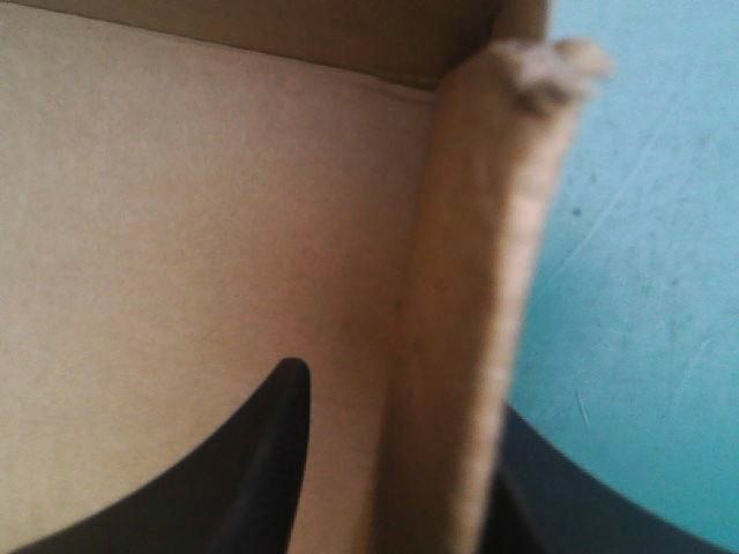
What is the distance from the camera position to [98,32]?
14.8 cm

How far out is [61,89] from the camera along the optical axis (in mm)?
152

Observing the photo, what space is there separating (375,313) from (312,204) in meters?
0.034

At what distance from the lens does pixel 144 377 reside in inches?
6.59

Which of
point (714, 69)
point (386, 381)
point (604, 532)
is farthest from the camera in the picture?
point (386, 381)

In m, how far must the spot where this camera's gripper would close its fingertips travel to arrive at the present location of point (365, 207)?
0.051

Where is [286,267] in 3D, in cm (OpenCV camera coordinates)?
(-2.2, 0.5, 15.5)

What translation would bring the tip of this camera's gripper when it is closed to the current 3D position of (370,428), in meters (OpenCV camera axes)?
(-0.001, 0.019, 0.041)

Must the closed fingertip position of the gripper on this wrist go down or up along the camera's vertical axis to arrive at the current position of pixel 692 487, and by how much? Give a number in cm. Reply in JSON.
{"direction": "down", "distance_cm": 3.3}

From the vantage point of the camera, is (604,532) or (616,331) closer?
(604,532)

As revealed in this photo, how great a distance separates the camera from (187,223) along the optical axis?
15.6 centimetres

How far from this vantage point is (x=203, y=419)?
0.168m

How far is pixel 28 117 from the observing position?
15.4cm

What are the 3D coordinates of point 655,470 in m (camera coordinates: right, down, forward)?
(0.078, 0.060, 0.157)

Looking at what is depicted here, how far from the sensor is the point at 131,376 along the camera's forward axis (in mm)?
168

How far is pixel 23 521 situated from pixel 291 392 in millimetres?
141

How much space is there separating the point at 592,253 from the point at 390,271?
5.2cm

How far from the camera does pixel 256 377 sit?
0.164 metres

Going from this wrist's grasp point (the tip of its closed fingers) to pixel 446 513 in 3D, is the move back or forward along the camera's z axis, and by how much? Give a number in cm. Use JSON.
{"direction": "back", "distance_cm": 2.2}

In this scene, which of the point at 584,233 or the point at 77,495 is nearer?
the point at 584,233

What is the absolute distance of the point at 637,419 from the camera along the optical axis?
0.155 meters

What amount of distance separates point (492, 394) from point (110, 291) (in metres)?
0.114

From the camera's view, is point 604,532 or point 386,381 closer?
point 604,532

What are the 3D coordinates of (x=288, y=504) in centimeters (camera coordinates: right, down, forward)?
(-1.4, 4.5, 10.1)

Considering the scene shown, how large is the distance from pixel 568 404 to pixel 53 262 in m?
0.148

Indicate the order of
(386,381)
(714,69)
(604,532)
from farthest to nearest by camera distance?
(386,381), (714,69), (604,532)

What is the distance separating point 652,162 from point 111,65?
0.138 metres
